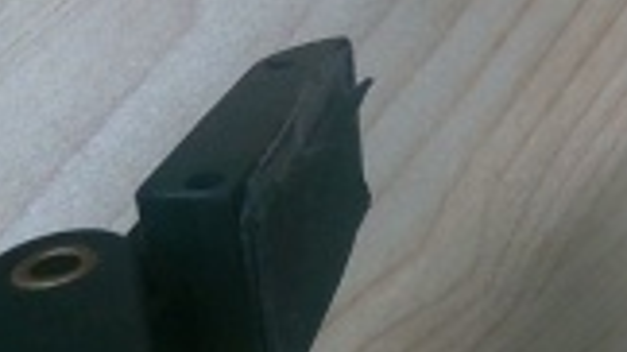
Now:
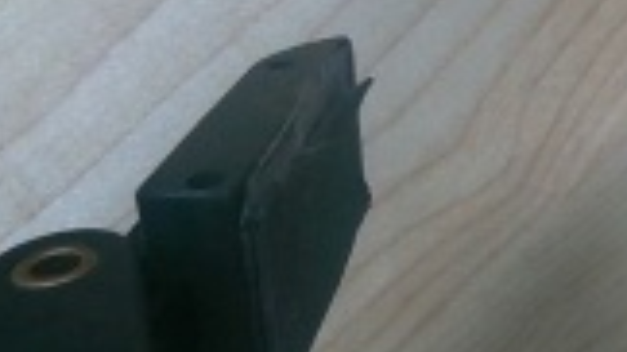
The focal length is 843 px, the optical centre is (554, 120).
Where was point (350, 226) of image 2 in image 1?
on the gripper
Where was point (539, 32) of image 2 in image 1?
[502, 123]
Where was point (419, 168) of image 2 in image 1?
[383, 273]
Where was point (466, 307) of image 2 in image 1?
out of view
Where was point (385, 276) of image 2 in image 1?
out of view
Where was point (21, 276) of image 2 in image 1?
on the gripper
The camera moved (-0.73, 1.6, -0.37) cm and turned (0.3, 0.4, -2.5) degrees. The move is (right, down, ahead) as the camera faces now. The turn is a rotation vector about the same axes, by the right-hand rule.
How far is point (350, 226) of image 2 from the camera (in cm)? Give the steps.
Match in image 1: it moves with the camera, so can't triangulate
Depth: about 10.3 cm
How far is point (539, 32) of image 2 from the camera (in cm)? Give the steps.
Match in image 1: (502, 123)
Lens distortion: small
Corrected for the turn = (502, 123) rotated by (-0.3, -0.4, 2.5) degrees = (496, 125)
Disparity in y = 125 - 32 = 93 px
Pixels from centre = 125 - 120 = 5 px
Depth = (focal length * move down - pixels from centre * move ahead) / disparity = (843 * 1.6 - 5 * (-0.37)) / 93 = (1348.8 - (-1.85)) / 93 = 1350.65 / 93 = 14.5 cm
